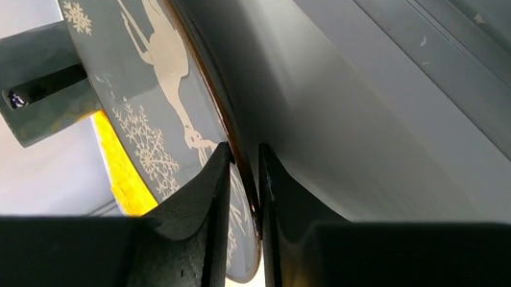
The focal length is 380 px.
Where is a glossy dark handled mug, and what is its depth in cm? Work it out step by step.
Location: (31, 69)
Edge pixels: (16, 35), (57, 130)
Apparent span = sqrt((57 - 16)^2 + (130 - 35)^2) = 103 px
Real span: about 8.0 cm
Depth = focal length * real span / apparent span = 380 * 8.0 / 103 = 29.5 cm
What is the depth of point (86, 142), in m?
0.746
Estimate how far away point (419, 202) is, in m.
0.105
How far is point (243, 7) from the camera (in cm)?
13.1
